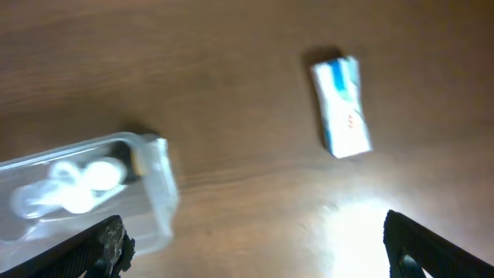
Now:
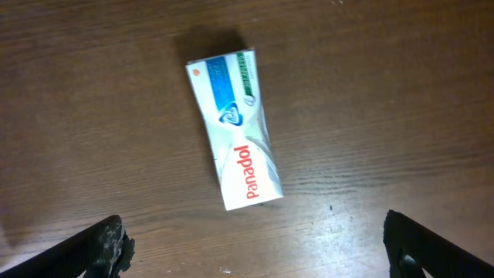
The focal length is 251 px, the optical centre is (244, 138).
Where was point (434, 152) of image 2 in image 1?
[471, 121]
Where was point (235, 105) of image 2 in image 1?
[345, 88]
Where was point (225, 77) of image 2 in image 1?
[340, 72]
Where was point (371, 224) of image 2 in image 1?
[429, 174]
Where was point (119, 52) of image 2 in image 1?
[267, 62]
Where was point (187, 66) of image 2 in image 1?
[317, 67]
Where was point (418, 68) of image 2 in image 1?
[455, 64]
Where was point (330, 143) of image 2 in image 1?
[398, 116]
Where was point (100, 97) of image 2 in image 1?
[254, 90]
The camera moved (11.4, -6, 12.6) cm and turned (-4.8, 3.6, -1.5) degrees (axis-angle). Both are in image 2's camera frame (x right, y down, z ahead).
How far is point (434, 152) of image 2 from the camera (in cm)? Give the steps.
In image 1: (471, 121)
Lens distortion: small
With the camera's turn undone = (471, 121) rotated by (4.8, -3.6, 1.5) degrees = (446, 107)
Parallax in y = 107 − 152 = -45 px
Pixels from centre = 107 − 138 = -31 px
Depth = (focal length × move down − pixels from centre × move ahead) ÷ parallax = (251 × (-6) − (-31) × 12.6) ÷ (-45) = (-1506 − (-390.6)) ÷ (-45) = -1115.4 ÷ (-45) = 24.8 cm
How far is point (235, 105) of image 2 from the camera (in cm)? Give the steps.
In image 1: (345, 88)
Lens distortion: small
With the camera's turn undone = (345, 88) rotated by (4.8, -3.6, 1.5) degrees = (330, 70)
Parallax in x = 330 − 235 = 95 px
Pixels from centre = 330 − 244 = 86 px
Depth = (focal length × move right − pixels from centre × move ahead) ÷ parallax = (251 × 11.4 − 86 × 12.6) ÷ 95 = (2861.4 − 1083.6) ÷ 95 = 1777.8 ÷ 95 = 18.7 cm
